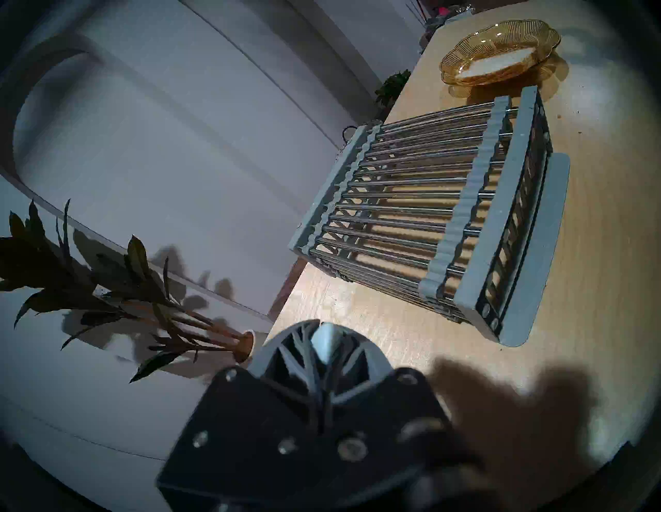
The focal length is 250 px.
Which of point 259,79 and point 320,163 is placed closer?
point 259,79

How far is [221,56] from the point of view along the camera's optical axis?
48.93 inches

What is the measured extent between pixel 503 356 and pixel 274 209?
1703 millimetres

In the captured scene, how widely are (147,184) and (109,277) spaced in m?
0.57

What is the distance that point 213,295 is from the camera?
1.50 m

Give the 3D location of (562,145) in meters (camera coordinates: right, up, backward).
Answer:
(0.261, 0.118, -0.222)

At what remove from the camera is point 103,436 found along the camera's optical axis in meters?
1.20

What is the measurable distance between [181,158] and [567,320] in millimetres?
1700

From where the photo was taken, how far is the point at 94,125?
1.07 meters

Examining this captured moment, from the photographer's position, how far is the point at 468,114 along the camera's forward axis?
0.804 feet

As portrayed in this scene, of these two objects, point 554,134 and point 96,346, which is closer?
point 554,134

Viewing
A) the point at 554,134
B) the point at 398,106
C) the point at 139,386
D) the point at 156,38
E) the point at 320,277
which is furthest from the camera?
the point at 139,386

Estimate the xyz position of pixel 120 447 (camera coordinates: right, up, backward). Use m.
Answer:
(-1.357, -1.285, -1.267)

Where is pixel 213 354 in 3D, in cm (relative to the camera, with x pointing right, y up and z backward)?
(-65.8, -59.7, -143.4)

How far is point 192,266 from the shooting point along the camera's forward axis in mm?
1503

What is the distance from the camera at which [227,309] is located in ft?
4.82

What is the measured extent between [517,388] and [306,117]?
5.863 ft

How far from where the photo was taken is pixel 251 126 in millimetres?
1418

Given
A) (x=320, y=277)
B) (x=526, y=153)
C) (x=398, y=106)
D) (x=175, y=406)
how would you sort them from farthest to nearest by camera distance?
(x=175, y=406), (x=398, y=106), (x=320, y=277), (x=526, y=153)

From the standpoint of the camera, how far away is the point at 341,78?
1942 mm

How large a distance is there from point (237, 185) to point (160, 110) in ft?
2.03

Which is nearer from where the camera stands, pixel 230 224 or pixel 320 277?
pixel 320 277

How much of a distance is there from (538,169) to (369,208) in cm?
17.7
